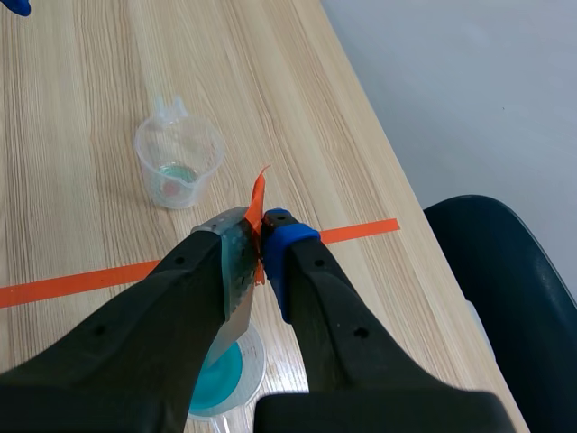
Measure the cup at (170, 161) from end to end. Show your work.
Physical size ~ 10.9 cm
Edge pixels: (149, 194), (200, 117)
Size in the image = sqrt((200 - 149)**2 + (194 - 117)**2) = 92 px
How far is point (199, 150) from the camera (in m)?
0.447
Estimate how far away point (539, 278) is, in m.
0.526
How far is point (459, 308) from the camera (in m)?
0.531
